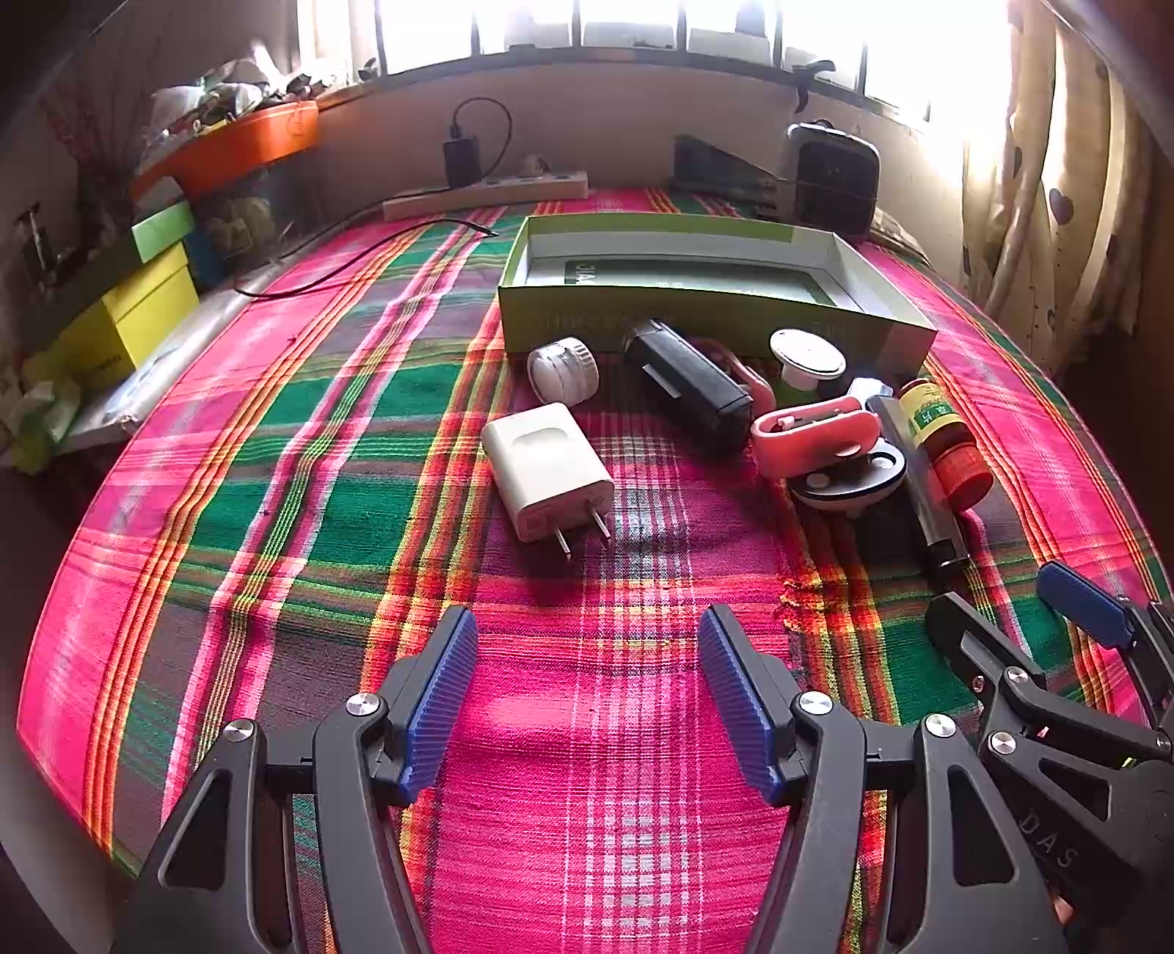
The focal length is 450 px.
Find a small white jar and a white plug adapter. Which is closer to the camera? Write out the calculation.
Small white jar: pixel (563, 369), depth ≈ 17.0 cm
White plug adapter: pixel (547, 470), depth ≈ 13.7 cm
Compare the depths: 13.7 < 17.0
Closer to the camera: white plug adapter
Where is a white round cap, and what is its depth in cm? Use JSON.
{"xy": [808, 354], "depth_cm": 16.3}
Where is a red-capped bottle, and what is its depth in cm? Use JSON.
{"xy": [947, 445], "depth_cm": 13.9}
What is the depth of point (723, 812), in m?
0.089
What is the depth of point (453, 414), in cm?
18.6
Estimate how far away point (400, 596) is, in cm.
13.1
